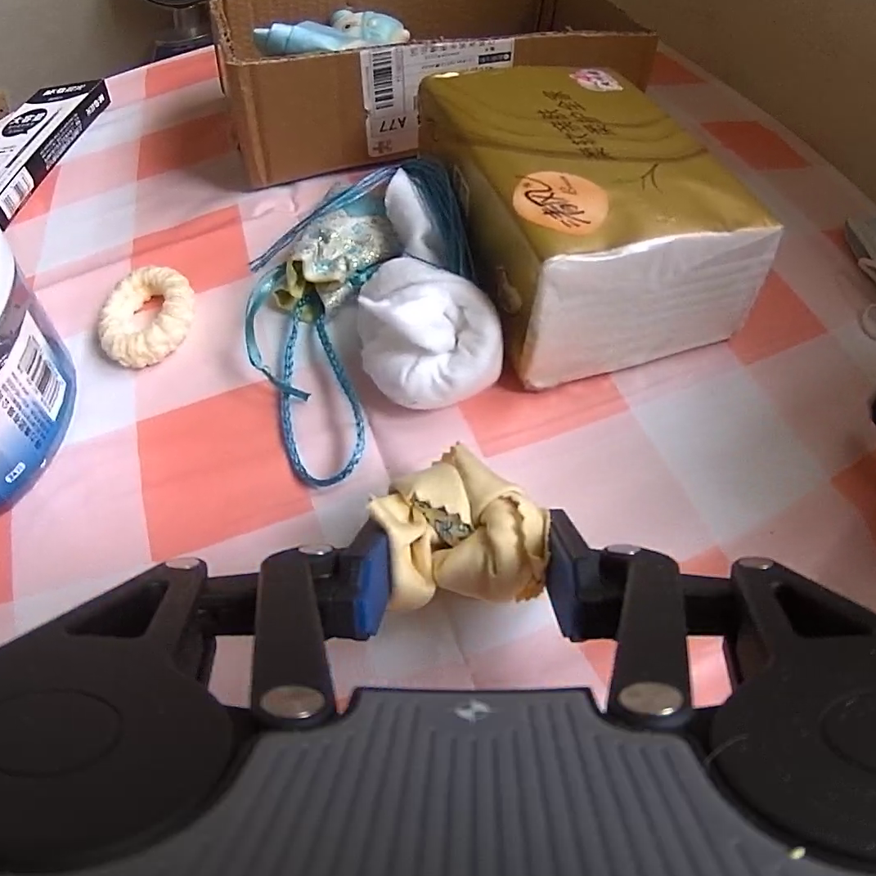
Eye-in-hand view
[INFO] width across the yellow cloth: 0.036 m
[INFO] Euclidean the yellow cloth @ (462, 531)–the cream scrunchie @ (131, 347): 0.151 m
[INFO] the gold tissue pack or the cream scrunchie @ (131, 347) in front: the gold tissue pack
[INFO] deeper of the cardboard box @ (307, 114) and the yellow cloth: the cardboard box
